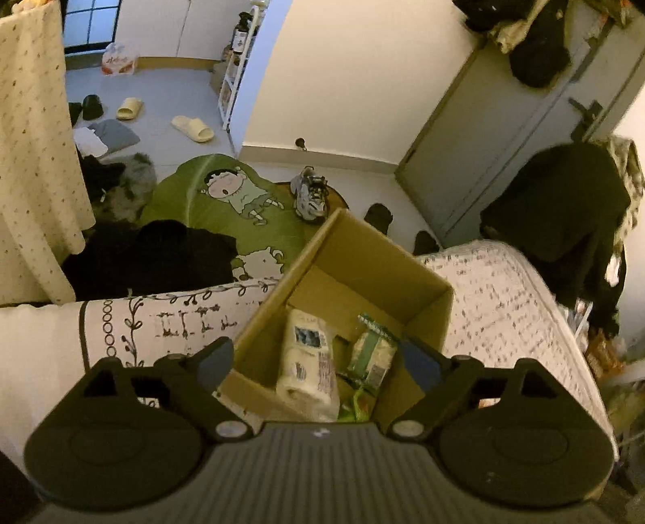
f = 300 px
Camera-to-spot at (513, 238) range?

25.0 in

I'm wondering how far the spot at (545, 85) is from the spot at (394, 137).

31.6 in

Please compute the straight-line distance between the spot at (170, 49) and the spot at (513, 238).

86.3 in

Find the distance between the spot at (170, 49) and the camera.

57.5 in

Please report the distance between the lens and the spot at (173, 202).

35.2 in

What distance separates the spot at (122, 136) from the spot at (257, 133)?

23.6 in

